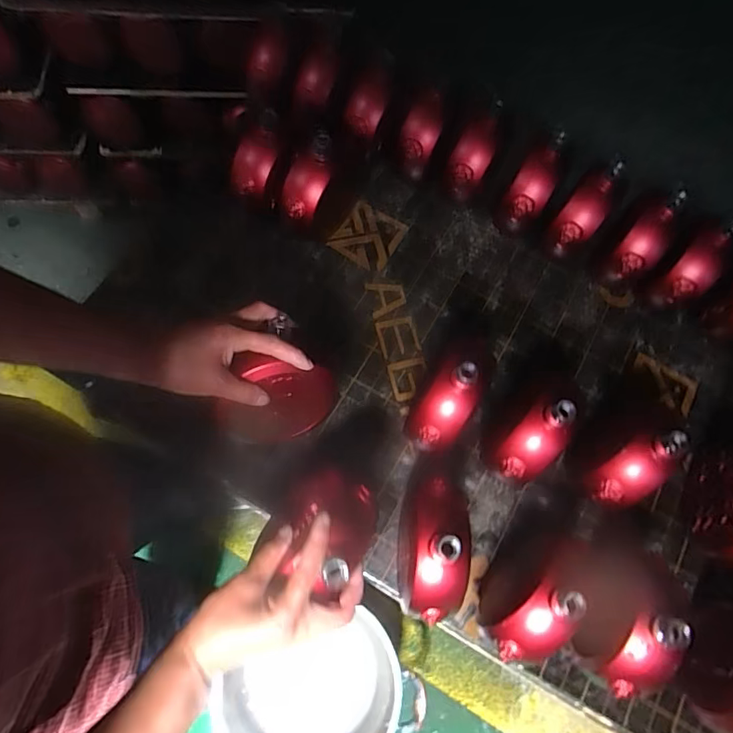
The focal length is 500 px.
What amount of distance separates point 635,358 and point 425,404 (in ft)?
1.160

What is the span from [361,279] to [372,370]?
0.461ft

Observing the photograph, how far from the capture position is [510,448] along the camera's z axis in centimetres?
53.8

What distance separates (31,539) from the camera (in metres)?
0.371

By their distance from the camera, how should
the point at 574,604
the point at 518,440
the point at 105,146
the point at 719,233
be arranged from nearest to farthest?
the point at 574,604 < the point at 518,440 < the point at 719,233 < the point at 105,146

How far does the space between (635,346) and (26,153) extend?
1323 mm

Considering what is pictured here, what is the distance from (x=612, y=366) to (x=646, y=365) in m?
0.048

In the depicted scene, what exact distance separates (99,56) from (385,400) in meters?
0.839

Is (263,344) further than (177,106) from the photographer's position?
No

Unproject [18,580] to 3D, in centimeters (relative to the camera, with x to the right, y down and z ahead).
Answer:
(-24.4, 15.0, 34.8)

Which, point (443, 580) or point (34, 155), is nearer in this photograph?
point (443, 580)

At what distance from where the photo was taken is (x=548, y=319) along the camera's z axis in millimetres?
708

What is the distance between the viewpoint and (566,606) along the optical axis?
455 mm

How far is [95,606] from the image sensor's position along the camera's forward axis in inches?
17.05

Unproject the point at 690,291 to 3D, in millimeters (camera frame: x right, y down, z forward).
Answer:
(407, -94, 623)

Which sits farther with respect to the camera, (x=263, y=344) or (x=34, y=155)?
(x=34, y=155)

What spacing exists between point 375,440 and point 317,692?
0.713m

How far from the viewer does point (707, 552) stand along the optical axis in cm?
56.5

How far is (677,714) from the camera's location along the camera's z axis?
56.3 centimetres

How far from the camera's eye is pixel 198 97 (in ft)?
3.277

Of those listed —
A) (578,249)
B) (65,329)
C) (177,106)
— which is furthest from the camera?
(177,106)

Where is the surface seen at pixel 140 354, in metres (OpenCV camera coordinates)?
(-0.192, -0.010, 0.422)

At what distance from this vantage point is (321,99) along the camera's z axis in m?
0.694
